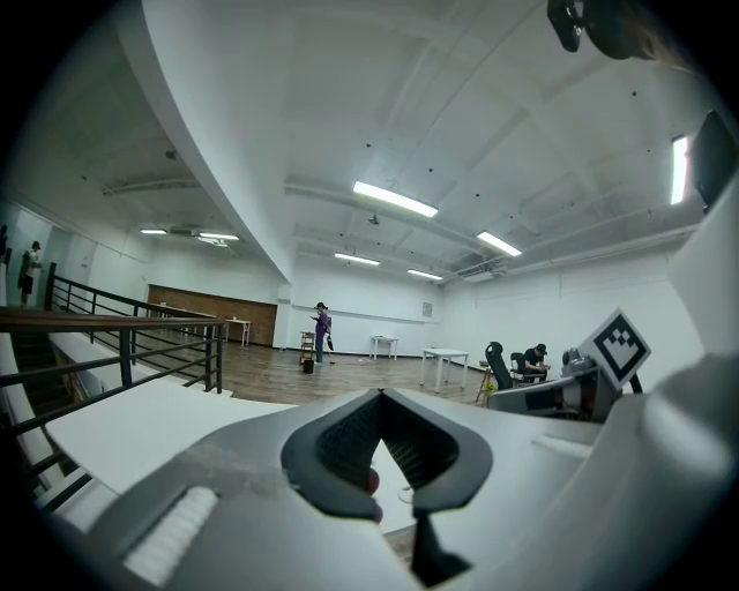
Input: How far away from the viewer does the point at x=286, y=246 sit? Use meters.
Output: Depth: 3.84 m.
Input: How much distance separates the camera from the point at x=271, y=344? Use meters.
Output: Maybe 4.95 m.
Input: How far back from the lens is the point at x=356, y=275? Use meters.
Output: Around 5.83 m.
Input: Am I right that the point at x=452, y=274 is closer to the camera than the point at x=515, y=326, or not? (yes/no)
Output: No
